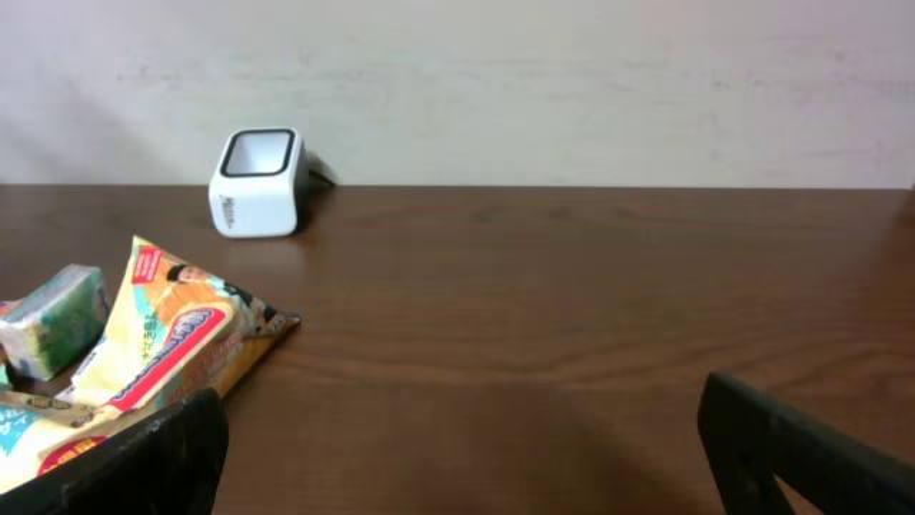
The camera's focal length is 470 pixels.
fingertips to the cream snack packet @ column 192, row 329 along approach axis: 0.166 meters
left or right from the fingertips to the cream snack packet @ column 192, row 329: left
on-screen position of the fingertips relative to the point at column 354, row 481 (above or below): above
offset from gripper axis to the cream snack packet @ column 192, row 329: 0.162 meters to the left / 0.088 meters down
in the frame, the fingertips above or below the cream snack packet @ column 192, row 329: below
